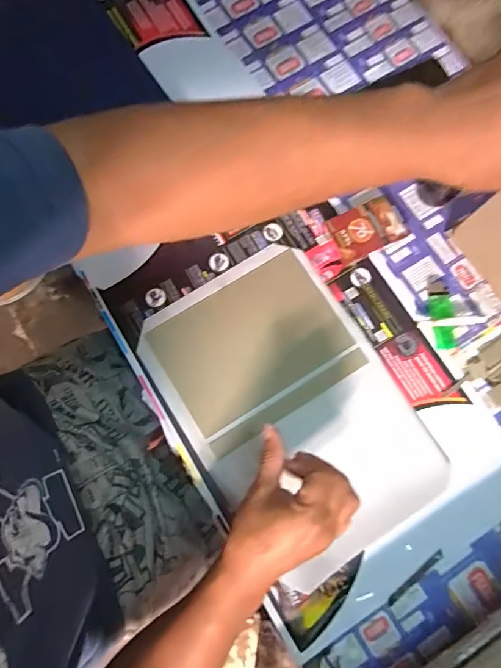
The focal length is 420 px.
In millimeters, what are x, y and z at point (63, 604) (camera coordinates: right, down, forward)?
(-156, 226, 348)

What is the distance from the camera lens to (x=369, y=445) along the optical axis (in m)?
0.481

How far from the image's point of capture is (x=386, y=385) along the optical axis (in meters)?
0.495

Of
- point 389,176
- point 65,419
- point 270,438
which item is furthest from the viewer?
point 65,419

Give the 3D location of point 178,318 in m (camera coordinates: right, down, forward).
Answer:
(-0.088, -0.019, 0.515)

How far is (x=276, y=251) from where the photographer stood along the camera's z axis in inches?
21.11

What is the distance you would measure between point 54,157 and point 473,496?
0.515 meters

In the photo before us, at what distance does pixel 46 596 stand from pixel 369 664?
1.089 feet

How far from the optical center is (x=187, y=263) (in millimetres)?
532

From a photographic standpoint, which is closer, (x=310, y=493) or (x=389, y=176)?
(x=389, y=176)

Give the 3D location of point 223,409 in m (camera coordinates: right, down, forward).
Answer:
(-0.032, 0.088, 0.494)

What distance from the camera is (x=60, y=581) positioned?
0.357 metres

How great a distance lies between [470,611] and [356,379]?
27.0cm

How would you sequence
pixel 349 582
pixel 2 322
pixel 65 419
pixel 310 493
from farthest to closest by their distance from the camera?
pixel 2 322, pixel 65 419, pixel 349 582, pixel 310 493

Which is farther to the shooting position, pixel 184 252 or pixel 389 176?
pixel 184 252

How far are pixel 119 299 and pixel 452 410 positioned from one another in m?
0.419

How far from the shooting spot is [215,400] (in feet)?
1.636

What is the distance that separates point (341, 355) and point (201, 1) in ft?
1.777

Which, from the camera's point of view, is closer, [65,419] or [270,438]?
[270,438]

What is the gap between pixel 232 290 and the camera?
20.42 inches

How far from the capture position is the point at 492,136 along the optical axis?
0.252 metres

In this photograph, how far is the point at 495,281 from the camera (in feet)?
1.737

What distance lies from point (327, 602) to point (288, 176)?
42.6cm
